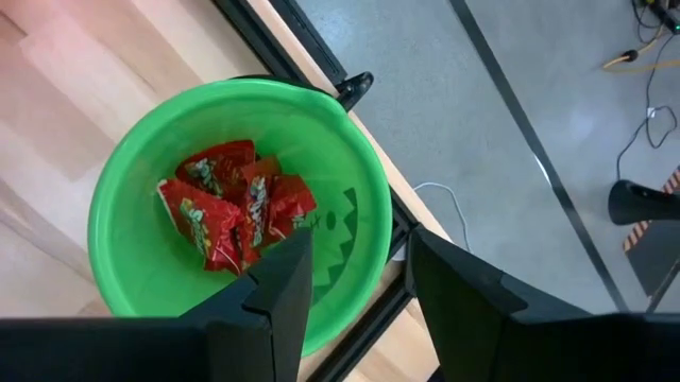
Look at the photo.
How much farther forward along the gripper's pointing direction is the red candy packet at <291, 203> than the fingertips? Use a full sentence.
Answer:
The gripper's remaining advance to be level with the red candy packet at <291, 203> is 15.3 centimetres.
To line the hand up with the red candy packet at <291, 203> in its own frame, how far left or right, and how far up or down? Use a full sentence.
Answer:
To center the red candy packet at <291, 203> on the tool axis, the gripper moves 4.7 centimetres to the left and 5.0 centimetres down.
